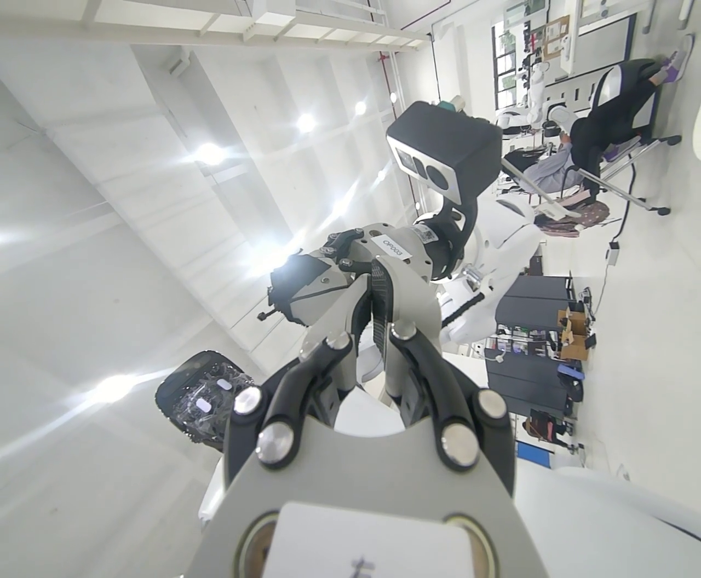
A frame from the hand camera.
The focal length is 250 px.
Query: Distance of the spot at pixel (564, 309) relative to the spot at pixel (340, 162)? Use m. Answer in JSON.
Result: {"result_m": 5.257}
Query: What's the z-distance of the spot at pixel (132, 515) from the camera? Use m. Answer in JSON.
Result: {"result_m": 3.426}
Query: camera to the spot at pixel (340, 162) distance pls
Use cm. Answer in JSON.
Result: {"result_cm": 560.6}
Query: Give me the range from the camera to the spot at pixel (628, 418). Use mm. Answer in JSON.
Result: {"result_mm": 2335}
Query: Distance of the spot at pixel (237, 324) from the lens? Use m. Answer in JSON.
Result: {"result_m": 4.515}
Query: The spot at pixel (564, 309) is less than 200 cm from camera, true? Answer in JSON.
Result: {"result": false}
